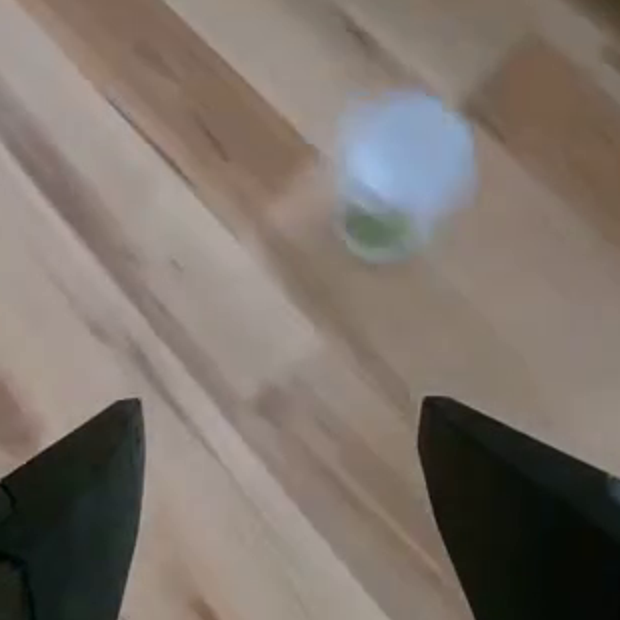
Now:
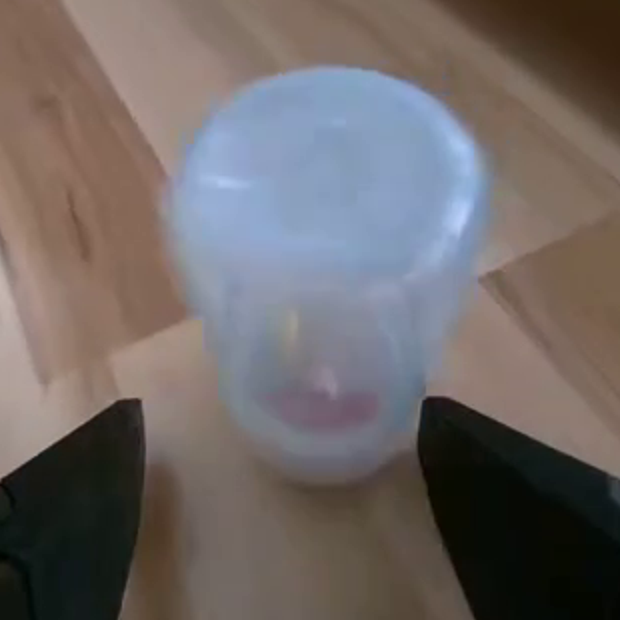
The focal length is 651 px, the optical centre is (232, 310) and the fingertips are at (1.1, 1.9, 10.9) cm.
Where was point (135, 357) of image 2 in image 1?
[281, 210]
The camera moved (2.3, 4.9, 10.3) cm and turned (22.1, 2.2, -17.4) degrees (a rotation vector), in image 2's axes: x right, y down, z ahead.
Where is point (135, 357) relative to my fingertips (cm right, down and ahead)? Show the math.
In image 1: (281, 210)
Lens distortion: small
With the camera's turn undone = (281, 210) rotated by (-22.1, -2.2, 17.4) degrees = (246, 477)
Parallax in y = 477 - 357 = 120 px
Pixels from centre = 477 - 310 = 167 px
Depth = (focal length * move down - pixels from centre * move ahead) / parallax = (651 * 4.9 - 167 * 10.3) / 120 = (3189.9 - 1720.1) / 120 = 1469.8 / 120 = 12.2 cm
Right of the camera = (x - centre x) * depth / focal length = (135 - 232) * 12.2 / 651 = -1.8 cm
Down from the camera = (y - centre y) * depth / focal length = (357 - 310) * 12.2 / 651 = 0.9 cm
From the fingertips = (right, down, depth) - fingertips = (-1.8, 0.9, 12.2) - (1.1, 1.9, 10.9) = (-2.9, -1.0, 1.3) cm
Between the fingers? no
